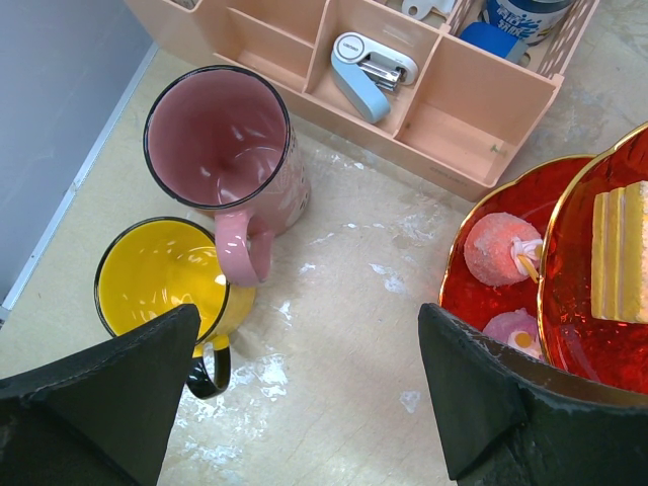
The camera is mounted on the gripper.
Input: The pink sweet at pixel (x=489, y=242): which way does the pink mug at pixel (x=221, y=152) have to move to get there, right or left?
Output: right
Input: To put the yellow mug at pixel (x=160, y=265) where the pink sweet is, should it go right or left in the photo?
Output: right
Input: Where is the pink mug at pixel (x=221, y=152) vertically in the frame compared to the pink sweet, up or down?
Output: up
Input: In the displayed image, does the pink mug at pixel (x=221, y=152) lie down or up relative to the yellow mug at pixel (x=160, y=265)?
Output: up
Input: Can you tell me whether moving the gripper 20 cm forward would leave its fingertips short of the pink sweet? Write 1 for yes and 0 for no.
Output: 0
